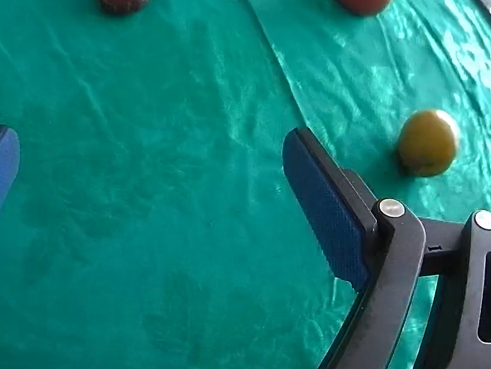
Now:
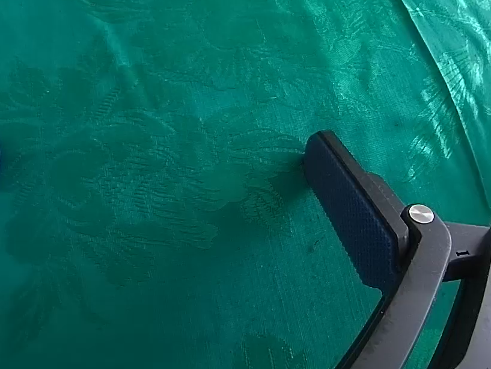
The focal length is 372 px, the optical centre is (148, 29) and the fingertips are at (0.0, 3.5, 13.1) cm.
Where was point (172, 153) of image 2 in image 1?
[126, 163]
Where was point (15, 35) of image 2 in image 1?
[25, 84]
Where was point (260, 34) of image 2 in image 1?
[183, 95]
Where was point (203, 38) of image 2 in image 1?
[146, 96]
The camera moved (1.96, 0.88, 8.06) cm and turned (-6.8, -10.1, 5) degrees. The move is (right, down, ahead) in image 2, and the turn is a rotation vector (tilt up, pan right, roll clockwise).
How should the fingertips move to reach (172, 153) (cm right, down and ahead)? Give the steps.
Match in image 1: (126, 163)
Lens distortion: too large to triangulate
Depth by eye ≈ 11.1 cm
Right of the camera ≈ 0.7 cm
Down from the camera ≈ 3.9 cm
From the fingertips = (right, down, depth) − fingertips = (0.7, 3.9, 11.1) − (0.0, 3.5, 13.1) = (0.7, 0.4, -2.0) cm
Between the fingers? yes
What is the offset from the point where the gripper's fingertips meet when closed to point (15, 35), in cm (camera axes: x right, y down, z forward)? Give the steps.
Match in image 1: (25, 84)
Lens distortion: small
With the camera's turn undone = (25, 84) rotated by (6.8, 10.1, -5) degrees = (98, 45)
Disparity in x = 98 − 15 = 83 px
Pixels from centre = 98 − 148 = -50 px
Depth = (focal length × move right − pixels from centre × move ahead) ÷ disparity = (372 × 1.96 − (-50) × 8.06) ÷ 83 = (729.12 − (-403)) ÷ 83 = 1132.12 ÷ 83 = 13.6 cm
Right of the camera ≈ -5.1 cm
Down from the camera ≈ 0.2 cm
From the fingertips = (right, down, depth) − fingertips = (-5.1, 0.2, 13.6) − (0.0, 3.5, 13.1) = (-5.1, -3.3, 0.5) cm
Between the fingers? no
